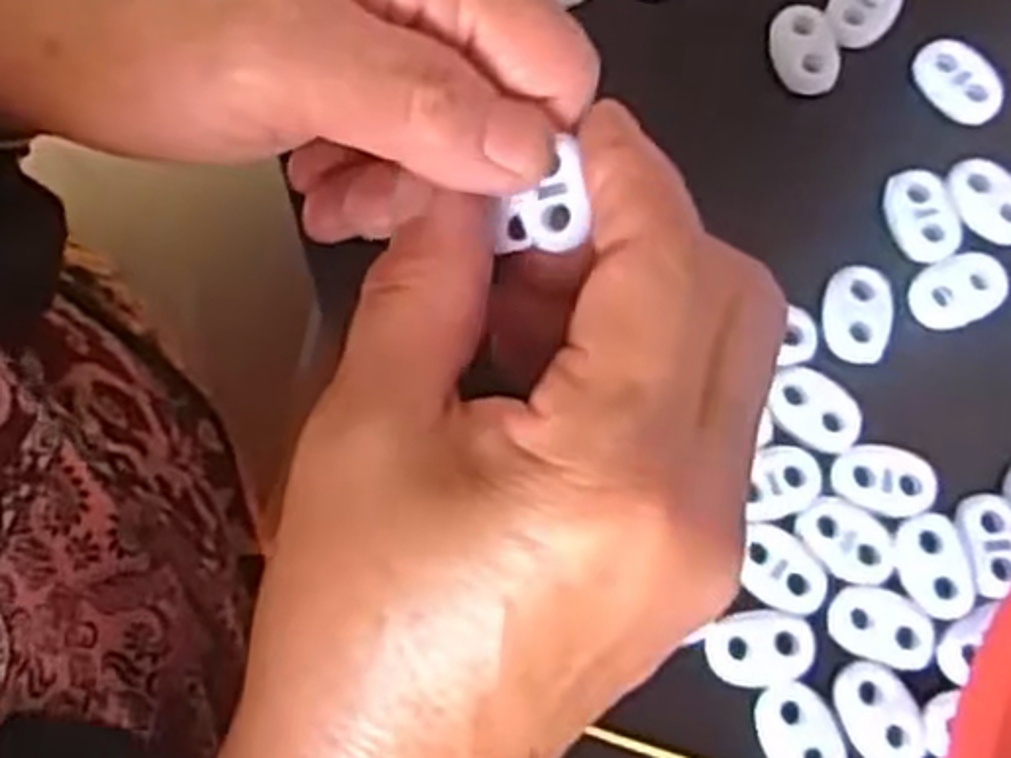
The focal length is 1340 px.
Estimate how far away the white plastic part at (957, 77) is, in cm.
32.3
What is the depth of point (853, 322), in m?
0.30
